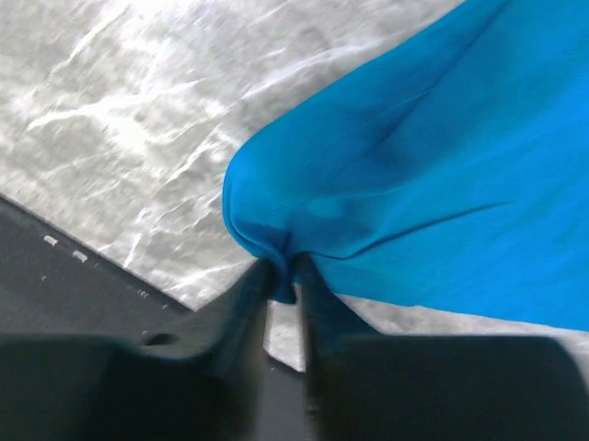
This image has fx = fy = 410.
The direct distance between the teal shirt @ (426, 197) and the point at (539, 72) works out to 0.045 meters.
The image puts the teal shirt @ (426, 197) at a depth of 0.129 meters.
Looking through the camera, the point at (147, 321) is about 0.167 meters away.
